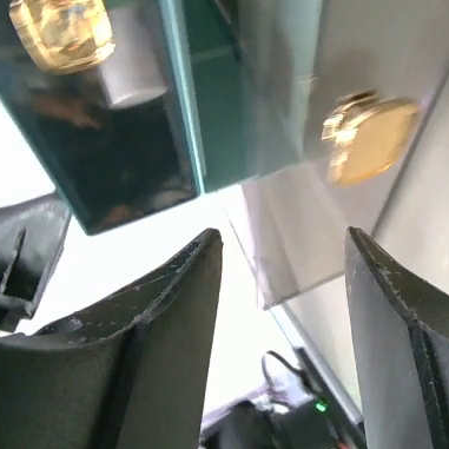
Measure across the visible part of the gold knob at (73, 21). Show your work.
Actual size ≈ 3.3 cm
Edge pixels: (22, 40), (105, 10)
Size in pixels = √((105 - 22)² + (40 - 10)²) = 88 px
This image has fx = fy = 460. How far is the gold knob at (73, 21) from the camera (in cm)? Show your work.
Depth = focal length × actual size / size in pixels = 460 × 3.3 / 88 = 17.2 cm
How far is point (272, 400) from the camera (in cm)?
59.8
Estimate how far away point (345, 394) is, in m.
0.514
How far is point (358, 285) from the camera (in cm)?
11.8
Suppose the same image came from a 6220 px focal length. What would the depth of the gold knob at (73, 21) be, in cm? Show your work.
Depth = focal length × actual size / size in pixels = 6220 × 3.3 / 88 = 233.2 cm
